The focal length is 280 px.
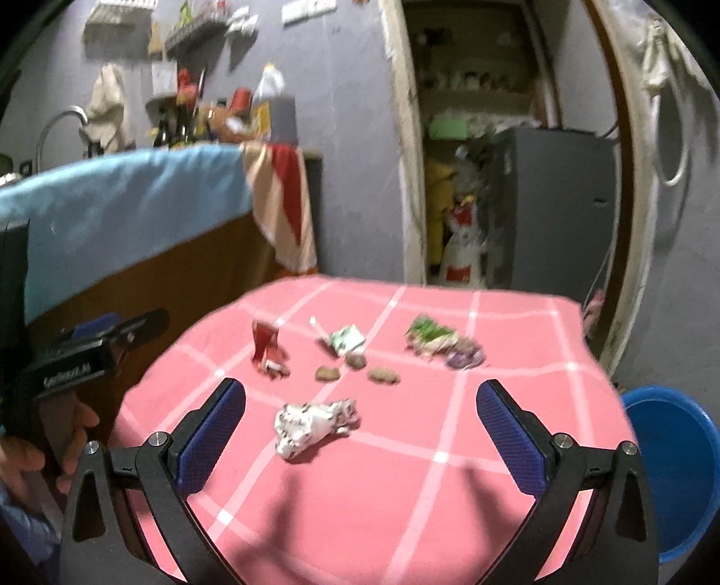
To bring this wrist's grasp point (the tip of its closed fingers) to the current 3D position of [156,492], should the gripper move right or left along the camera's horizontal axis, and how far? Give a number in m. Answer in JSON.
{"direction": "left", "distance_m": 0.051}

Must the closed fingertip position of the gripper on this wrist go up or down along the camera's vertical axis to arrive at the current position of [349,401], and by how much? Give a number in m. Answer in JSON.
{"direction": "down", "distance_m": 0.034}

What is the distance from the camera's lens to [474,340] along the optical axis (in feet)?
0.90

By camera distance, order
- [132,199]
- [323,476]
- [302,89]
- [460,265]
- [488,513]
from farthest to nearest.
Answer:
[460,265] → [302,89] → [132,199] → [323,476] → [488,513]

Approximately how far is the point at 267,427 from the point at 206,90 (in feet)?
3.43

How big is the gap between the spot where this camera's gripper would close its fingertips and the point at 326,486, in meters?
0.08

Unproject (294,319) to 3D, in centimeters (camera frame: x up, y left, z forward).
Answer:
(-2.5, 7.7, 33.2)

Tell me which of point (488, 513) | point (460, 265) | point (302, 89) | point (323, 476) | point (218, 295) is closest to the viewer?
point (488, 513)

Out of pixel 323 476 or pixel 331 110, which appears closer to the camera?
pixel 323 476

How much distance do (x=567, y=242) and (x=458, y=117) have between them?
119.6 cm

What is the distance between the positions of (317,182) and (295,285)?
407 mm

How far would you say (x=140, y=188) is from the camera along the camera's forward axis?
226 mm

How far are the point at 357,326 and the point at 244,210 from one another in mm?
281

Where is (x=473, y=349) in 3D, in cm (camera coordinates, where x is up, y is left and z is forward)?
(-4.8, -11.1, 24.5)

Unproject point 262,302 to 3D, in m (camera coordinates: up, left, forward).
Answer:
(-0.004, 0.129, 0.361)

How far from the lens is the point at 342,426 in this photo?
186 mm

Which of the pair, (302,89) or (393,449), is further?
(302,89)

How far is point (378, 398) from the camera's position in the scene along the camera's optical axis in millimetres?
215

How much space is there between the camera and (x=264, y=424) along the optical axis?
19.0 cm

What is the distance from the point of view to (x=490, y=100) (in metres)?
1.35

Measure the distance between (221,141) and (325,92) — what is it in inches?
11.69

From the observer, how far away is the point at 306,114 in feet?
2.03

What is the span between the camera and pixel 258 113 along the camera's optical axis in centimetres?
50.3

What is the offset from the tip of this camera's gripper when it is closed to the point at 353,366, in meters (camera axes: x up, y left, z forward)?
(-0.027, 0.005, 0.127)

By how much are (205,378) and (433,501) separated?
0.23 metres

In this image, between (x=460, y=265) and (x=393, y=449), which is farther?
(x=460, y=265)

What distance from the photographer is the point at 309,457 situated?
6.38 inches
